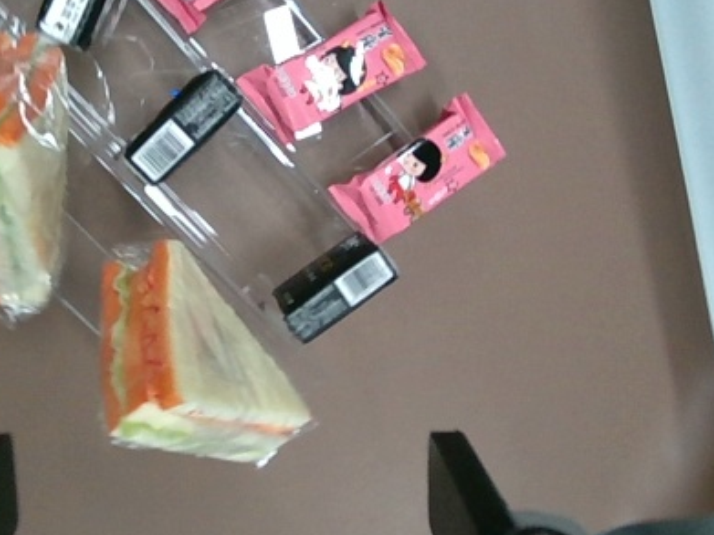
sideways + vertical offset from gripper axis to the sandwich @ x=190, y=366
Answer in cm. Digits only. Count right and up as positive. [-2.8, -4.3]
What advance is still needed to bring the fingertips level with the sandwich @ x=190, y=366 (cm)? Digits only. 15.9
